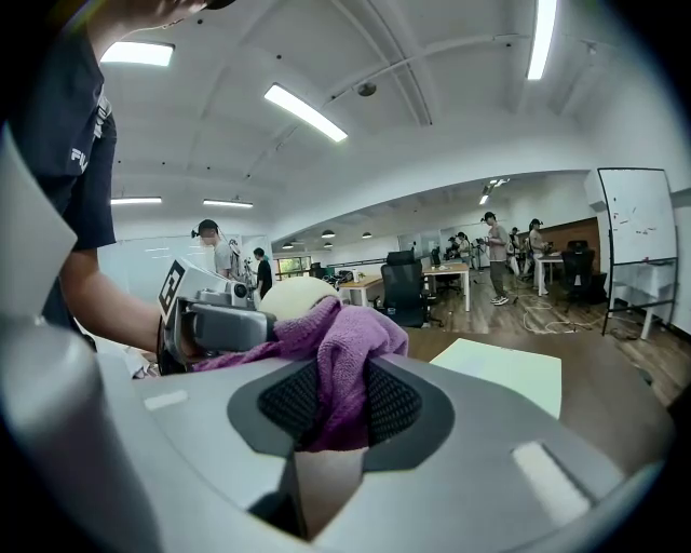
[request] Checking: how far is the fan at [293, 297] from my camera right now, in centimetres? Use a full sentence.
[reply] The depth of the fan at [293, 297] is 11.6 cm.
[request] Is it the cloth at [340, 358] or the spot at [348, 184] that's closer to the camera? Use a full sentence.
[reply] Of the cloth at [340, 358] and the spot at [348, 184], the shallower in depth is the cloth at [340, 358].
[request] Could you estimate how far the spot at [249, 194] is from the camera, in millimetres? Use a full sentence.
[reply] The depth of the spot at [249, 194] is 4456 mm.
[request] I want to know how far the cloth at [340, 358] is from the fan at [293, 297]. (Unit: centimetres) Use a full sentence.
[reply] The vector from the cloth at [340, 358] to the fan at [293, 297] has a length of 5.6 cm.
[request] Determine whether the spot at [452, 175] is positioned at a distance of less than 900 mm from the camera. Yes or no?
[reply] No.
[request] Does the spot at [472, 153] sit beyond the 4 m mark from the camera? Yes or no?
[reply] No.
